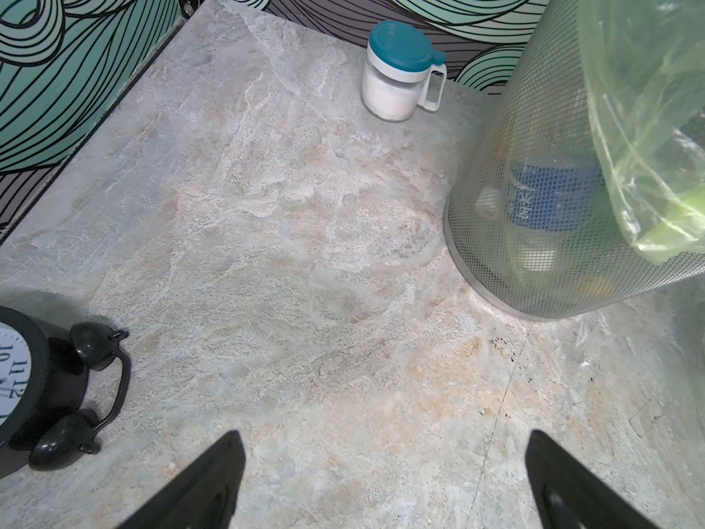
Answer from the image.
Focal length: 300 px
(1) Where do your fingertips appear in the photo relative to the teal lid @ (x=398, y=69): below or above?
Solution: below
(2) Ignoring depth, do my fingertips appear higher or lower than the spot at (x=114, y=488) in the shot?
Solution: higher
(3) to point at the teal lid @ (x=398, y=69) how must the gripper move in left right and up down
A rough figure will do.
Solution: right by 2 centimeters, up by 13 centimeters
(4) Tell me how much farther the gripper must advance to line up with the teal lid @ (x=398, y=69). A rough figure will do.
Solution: 37 centimeters
